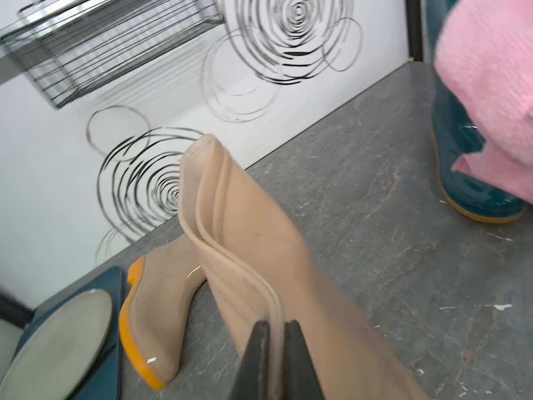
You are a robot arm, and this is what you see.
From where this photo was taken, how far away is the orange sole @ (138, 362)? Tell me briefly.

Measured from the camera, the orange sole @ (138, 362) is 32 cm away.

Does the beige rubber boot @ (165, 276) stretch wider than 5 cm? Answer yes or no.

Yes

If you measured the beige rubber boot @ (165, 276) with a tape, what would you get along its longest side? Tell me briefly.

The real-world length of the beige rubber boot @ (165, 276) comes to approximately 22 cm.

